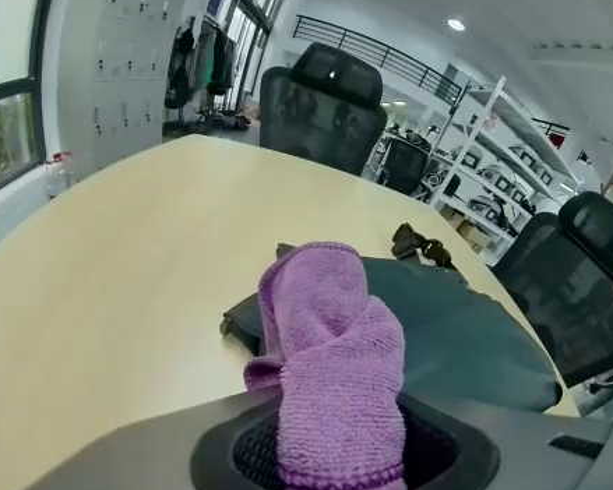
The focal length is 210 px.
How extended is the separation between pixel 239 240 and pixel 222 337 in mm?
147

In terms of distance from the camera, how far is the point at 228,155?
614 millimetres

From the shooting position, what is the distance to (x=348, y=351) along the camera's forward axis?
0.251 feet

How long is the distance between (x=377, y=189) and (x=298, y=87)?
47.0 cm

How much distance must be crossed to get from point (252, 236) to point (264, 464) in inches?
10.84

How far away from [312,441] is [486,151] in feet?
9.289

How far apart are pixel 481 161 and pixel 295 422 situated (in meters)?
2.760

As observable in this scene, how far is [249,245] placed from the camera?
0.289 m

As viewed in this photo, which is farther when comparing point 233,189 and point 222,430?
point 233,189

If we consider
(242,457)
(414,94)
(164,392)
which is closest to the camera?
(242,457)

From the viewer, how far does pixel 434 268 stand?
0.960ft

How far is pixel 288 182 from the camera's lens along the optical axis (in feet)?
1.755

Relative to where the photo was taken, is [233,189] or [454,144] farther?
[454,144]

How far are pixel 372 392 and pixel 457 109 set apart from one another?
119.00 inches

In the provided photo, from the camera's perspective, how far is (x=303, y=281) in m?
0.108

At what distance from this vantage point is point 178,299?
197 mm

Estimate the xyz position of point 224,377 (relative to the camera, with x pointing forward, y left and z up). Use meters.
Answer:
(0.147, 0.070, -0.104)

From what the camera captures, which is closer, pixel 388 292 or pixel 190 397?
pixel 190 397

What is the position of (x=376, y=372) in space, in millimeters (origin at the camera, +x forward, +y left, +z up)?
(71, -27, -51)

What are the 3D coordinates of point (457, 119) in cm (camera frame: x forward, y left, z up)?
(188.6, -160.7, 149.6)

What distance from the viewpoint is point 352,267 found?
0.363 ft

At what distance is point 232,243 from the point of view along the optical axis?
0.285m

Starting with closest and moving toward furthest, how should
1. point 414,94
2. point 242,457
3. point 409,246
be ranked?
point 242,457
point 409,246
point 414,94
